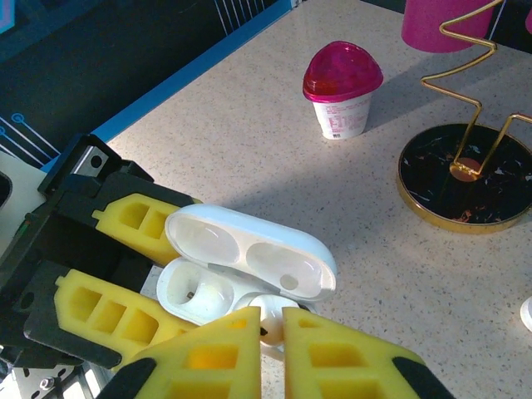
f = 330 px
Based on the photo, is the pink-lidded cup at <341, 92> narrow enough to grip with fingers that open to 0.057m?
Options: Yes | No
No
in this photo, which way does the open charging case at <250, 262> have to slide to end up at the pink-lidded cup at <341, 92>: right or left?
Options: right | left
right
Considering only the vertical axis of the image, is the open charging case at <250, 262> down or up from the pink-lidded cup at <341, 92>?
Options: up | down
down
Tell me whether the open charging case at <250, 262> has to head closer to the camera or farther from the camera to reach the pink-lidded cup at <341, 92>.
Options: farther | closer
farther
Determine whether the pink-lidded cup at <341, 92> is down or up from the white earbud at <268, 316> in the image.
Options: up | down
up
